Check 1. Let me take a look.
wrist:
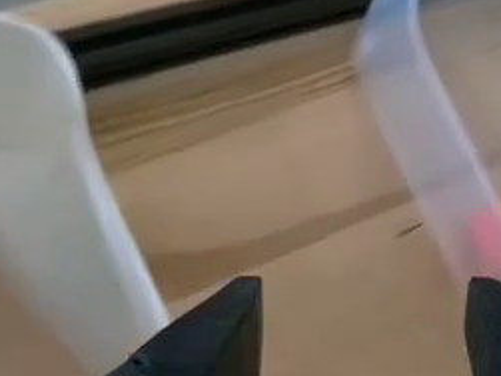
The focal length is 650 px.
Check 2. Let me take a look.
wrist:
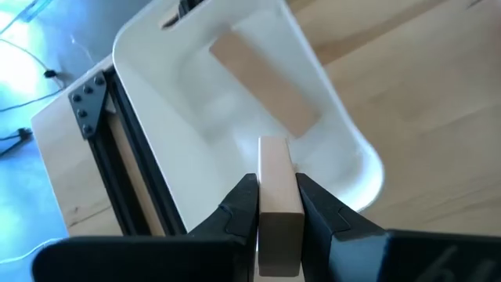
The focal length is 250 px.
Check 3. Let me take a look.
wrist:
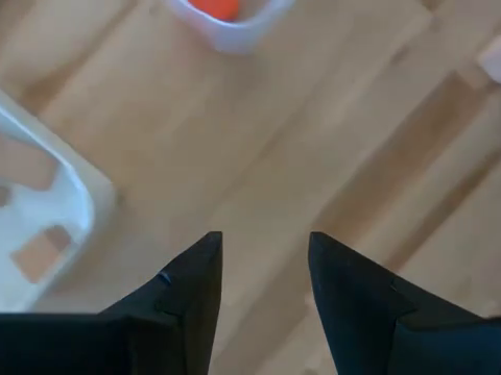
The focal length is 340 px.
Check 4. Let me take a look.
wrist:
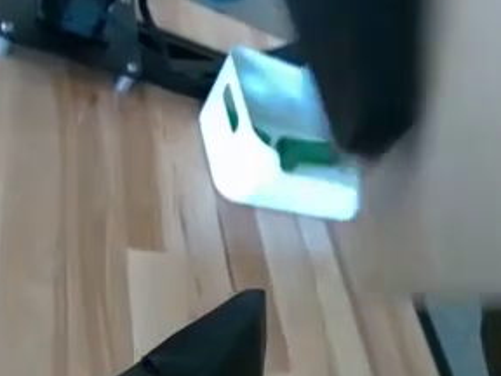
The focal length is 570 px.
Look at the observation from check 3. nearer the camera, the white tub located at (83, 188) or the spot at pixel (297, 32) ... the white tub located at (83, 188)
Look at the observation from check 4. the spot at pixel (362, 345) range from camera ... 20.4 inches
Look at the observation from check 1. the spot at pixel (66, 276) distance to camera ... 9.9 inches
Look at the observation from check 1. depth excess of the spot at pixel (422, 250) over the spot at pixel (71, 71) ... 3.7 inches
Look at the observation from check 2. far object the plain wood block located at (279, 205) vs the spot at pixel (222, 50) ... the spot at pixel (222, 50)
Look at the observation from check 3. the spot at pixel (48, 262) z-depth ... 9.5 inches
